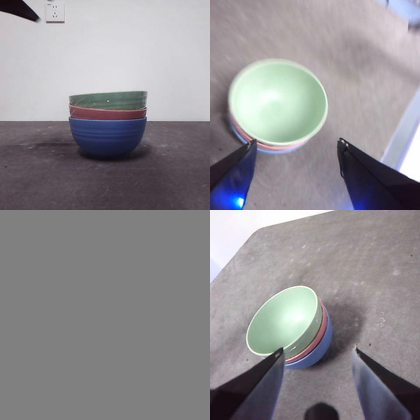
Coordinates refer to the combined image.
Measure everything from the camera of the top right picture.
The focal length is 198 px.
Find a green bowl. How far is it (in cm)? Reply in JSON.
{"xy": [278, 101], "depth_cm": 39.6}
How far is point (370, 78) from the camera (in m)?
0.550
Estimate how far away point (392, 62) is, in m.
0.612
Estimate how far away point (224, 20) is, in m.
0.526
